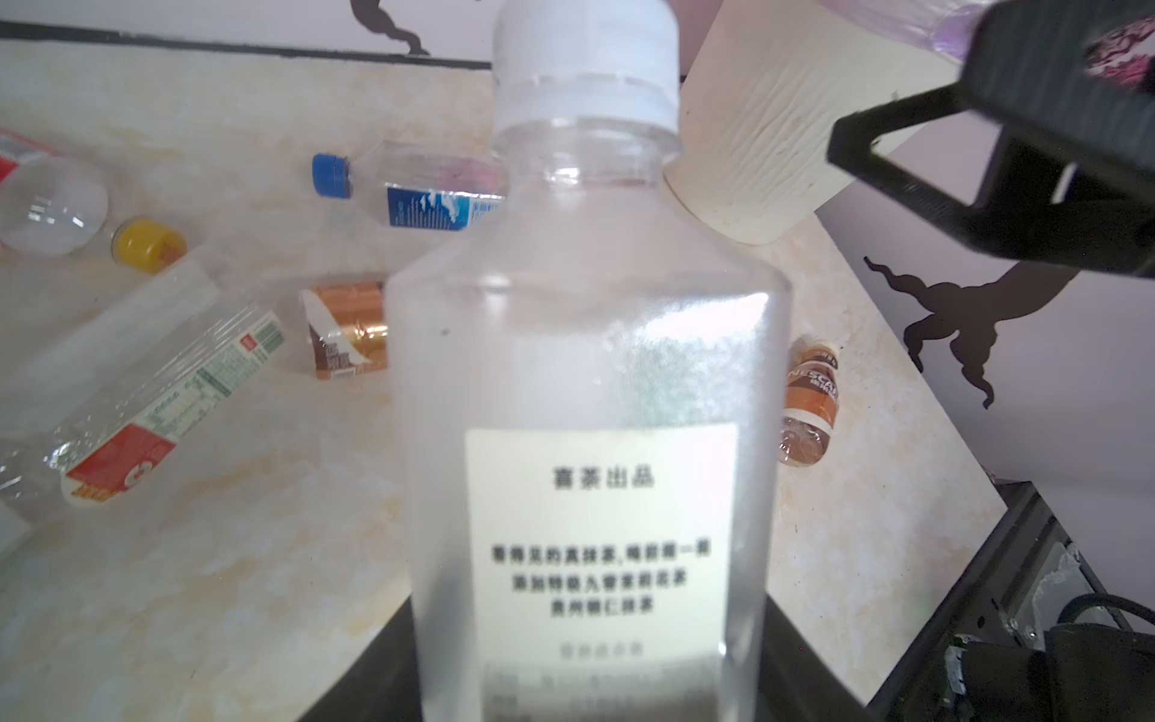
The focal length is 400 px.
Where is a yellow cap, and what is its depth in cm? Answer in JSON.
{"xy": [150, 246], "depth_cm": 24.4}
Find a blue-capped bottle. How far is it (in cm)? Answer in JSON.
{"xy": [418, 189], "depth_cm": 31.9}
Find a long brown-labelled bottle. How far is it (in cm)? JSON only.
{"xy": [812, 387], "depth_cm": 38.9}
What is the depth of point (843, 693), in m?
0.06
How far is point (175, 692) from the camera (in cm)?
20.6
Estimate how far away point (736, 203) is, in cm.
47.9
